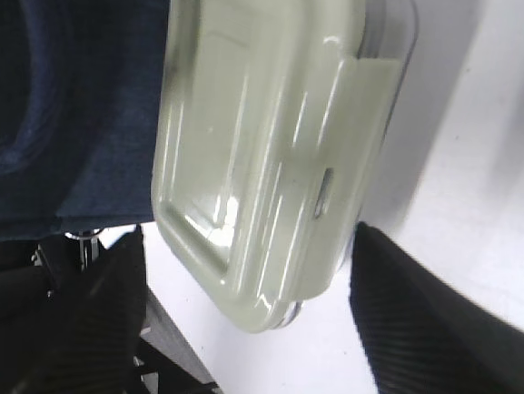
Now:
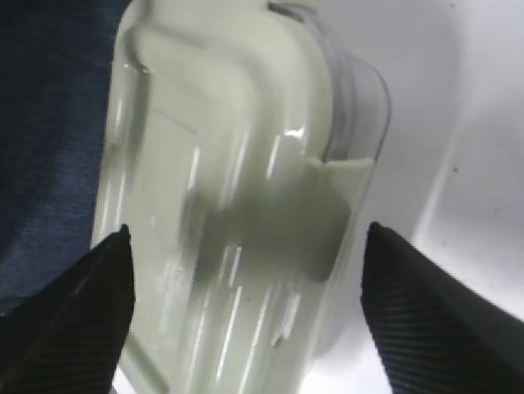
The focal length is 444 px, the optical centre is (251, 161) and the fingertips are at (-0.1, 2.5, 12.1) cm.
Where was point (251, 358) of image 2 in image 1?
[296, 231]
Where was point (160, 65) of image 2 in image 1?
out of view
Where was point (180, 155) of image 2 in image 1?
[234, 69]
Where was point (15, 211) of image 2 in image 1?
[86, 140]
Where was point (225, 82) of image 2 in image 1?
out of view
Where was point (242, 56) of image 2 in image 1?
out of view
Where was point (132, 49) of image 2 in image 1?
out of view
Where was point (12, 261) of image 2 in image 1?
[85, 184]
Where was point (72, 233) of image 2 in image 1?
[135, 159]
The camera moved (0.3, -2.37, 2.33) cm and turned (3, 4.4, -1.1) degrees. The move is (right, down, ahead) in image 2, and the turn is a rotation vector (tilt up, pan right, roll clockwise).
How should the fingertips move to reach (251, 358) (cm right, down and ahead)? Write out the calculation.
Match in image 1: (296, 231)
Lens distortion: small
Without the rotation = (296, 231) rotated by (-3, -4.4, 1.1) degrees = (260, 255)
Shift in y = 255 − 358 = -103 px
Pixels from centre = 255 − 161 = 94 px
Depth = (focal length × move down − pixels from centre × move ahead) / shift = (444 × (-2.37) − 94 × 2.33) / (-103) = (-1052.28 − 219.02) / (-103) = -1271.3 / (-103) = 12.3 cm
Right of the camera = (x − centre x) × depth / focal length = (251 − 251) × 12.3 / 444 = 0.0 cm
Down from the camera = (y − centre y) × depth / focal length = (358 − 161) × 12.3 / 444 = 5.5 cm
From the fingertips = (right, down, depth) − fingertips = (0.0, 5.5, 12.3) − (-0.1, 2.5, 12.1) = (0.1, 3.0, 0.2) cm
If I closed now, would that point be between the fingertips? no
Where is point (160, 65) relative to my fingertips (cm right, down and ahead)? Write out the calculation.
Match in image 1: out of view, so can't triangulate
Estimated depth ≈ 12.9 cm
Right of the camera = (x − centre x) × depth / focal length = (160 − 251) × 12.9 / 444 = -2.6 cm
Down from the camera = (y − centre y) × depth / focal length = (65 − 161) × 12.9 / 444 = -2.8 cm
From the fingertips = (right, down, depth) − fingertips = (-2.6, -2.8, 12.9) − (-0.1, 2.5, 12.1) = (-2.5, -5.3, 0.8) cm
If I closed now, would that point be between the fingertips? no
